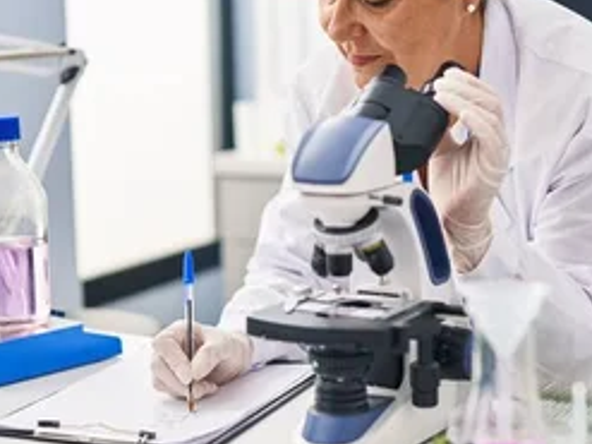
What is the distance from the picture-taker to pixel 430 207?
3.89ft

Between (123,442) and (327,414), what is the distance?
22 cm

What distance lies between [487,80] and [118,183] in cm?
187

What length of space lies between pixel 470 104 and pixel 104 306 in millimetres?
2134

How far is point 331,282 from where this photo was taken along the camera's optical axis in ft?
3.97

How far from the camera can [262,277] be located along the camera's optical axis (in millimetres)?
1639

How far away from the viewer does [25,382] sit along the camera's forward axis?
1476mm

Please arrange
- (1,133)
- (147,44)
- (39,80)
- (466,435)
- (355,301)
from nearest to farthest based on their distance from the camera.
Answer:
1. (466,435)
2. (355,301)
3. (1,133)
4. (39,80)
5. (147,44)

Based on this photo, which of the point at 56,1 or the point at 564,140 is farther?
the point at 56,1

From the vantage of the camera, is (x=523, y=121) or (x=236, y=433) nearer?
(x=236, y=433)

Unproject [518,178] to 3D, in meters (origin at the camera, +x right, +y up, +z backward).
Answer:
(0.26, 0.05, -1.56)

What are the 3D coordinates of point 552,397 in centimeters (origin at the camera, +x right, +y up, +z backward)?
(26, -18, -135)

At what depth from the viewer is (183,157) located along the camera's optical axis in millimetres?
3626

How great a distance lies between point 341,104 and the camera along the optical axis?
67.3 inches

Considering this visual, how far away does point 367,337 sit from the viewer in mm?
1089

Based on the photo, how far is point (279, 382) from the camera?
56.0 inches

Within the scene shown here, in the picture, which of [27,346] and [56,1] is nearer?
[27,346]

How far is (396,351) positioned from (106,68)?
226 cm

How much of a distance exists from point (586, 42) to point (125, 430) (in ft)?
2.44

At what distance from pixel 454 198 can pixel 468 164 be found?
1.5 inches

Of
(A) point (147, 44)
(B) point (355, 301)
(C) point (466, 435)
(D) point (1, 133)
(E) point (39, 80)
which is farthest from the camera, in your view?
(A) point (147, 44)

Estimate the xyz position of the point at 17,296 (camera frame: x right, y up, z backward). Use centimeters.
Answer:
(-33, -9, -155)

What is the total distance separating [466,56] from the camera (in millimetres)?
1669
